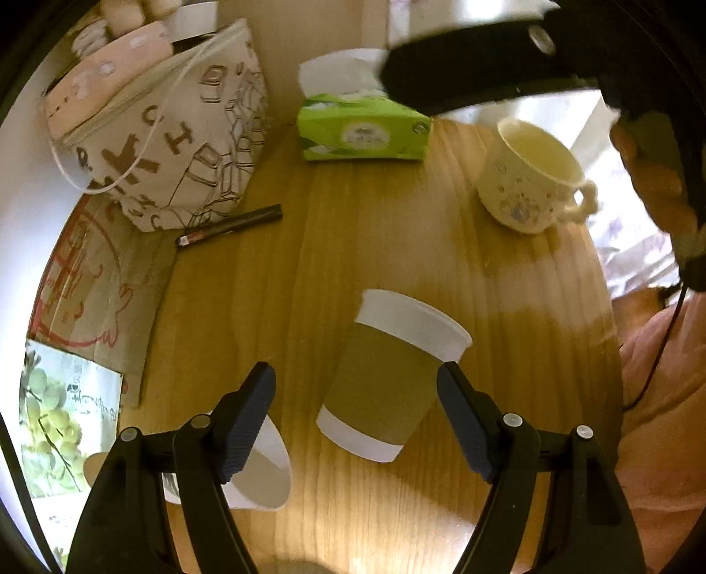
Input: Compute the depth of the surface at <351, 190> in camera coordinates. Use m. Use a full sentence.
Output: Looking through the camera, the surface at <351, 190> is about 0.249 m away.
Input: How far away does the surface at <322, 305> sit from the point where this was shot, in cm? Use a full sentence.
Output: The distance between the lens and the surface at <322, 305> is 20.6 cm.
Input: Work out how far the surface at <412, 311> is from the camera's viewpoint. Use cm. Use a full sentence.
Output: In camera coordinates, the surface at <412, 311> has a depth of 12.8 cm.
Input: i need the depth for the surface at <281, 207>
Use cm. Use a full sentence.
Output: The distance between the lens and the surface at <281, 207> is 23.5 cm.
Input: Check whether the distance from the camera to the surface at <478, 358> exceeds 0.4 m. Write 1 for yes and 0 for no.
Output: 0
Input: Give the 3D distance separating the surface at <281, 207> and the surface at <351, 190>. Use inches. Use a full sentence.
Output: The distance from the surface at <281, 207> to the surface at <351, 190> is 2.7 in.
